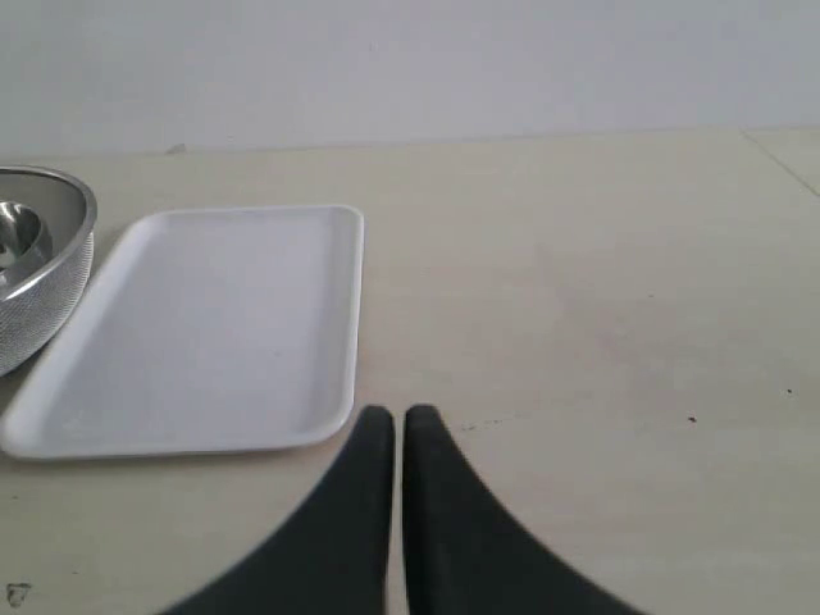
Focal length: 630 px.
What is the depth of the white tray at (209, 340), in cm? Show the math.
Physical size ≈ 19.6 cm
Edge pixels: (58, 336), (356, 326)
Apparent size = sqrt((356 - 58)^2 + (336 - 326)^2) = 298 px
Distance = focal length * physical size / apparent size = 630 * 19.6 / 298 = 41.4 cm
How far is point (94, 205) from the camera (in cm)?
41.8
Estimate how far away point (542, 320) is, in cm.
42.5
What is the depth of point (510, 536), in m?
0.07
